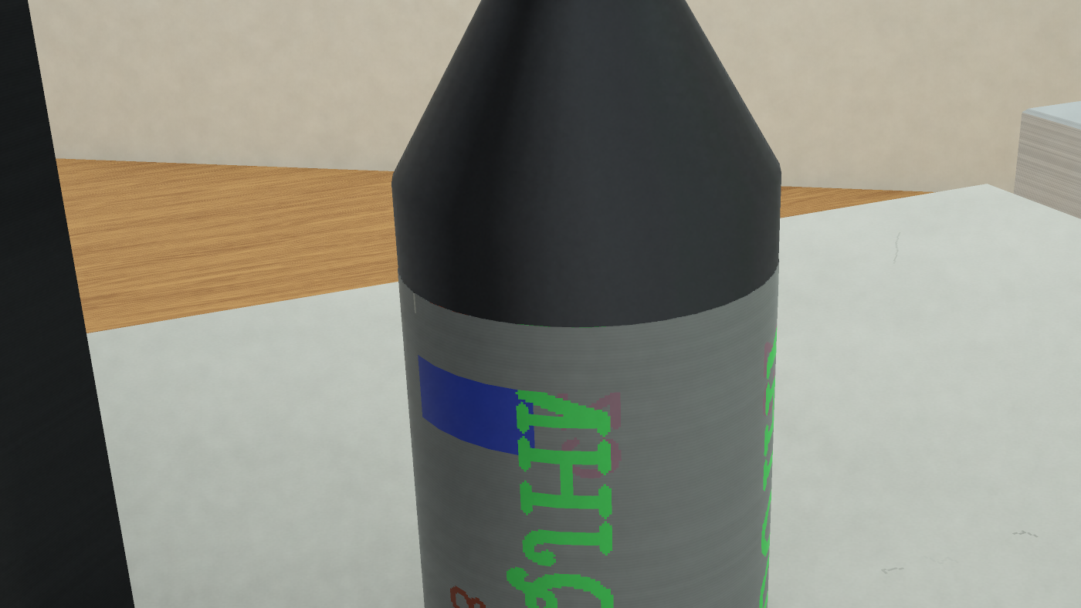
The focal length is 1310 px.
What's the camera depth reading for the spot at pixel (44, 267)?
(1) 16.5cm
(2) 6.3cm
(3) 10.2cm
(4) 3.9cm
(1) 16.5cm
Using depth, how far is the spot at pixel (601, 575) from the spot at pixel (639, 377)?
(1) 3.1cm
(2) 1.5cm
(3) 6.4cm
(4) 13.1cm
(1) 3.1cm
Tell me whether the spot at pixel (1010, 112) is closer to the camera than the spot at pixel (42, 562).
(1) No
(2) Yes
(1) No
